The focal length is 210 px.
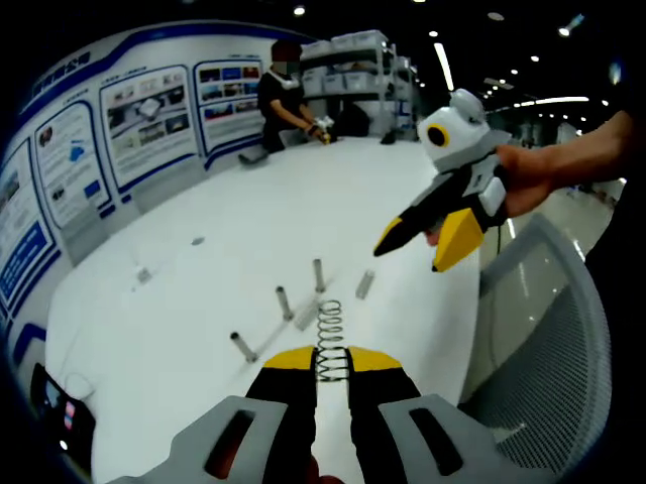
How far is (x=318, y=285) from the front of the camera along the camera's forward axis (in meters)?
0.32

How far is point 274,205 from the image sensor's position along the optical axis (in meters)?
0.59

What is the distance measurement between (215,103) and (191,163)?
1451 millimetres

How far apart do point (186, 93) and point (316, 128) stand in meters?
1.48

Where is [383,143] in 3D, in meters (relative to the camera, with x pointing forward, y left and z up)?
(1.340, -0.394, 0.722)

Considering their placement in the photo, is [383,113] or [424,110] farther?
[424,110]

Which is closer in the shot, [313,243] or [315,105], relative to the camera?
[313,243]

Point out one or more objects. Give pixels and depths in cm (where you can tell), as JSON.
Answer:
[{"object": "spring", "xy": [330, 334]}, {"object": "pins", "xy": [285, 304], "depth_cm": 26.3}]

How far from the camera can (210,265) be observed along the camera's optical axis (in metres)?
0.39

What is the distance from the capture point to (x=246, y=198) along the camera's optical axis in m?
0.67

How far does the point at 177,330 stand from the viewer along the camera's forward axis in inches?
10.33

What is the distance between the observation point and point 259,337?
0.26 meters

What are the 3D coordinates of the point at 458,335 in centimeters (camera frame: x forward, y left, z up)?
(23.2, -17.8, -11.9)

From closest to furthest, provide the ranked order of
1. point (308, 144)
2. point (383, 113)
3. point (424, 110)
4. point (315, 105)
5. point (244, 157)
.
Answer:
point (244, 157), point (308, 144), point (383, 113), point (315, 105), point (424, 110)

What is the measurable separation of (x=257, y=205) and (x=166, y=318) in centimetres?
41.8

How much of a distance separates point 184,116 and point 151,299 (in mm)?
2092

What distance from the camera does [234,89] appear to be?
1.78m

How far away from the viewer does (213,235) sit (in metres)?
0.49
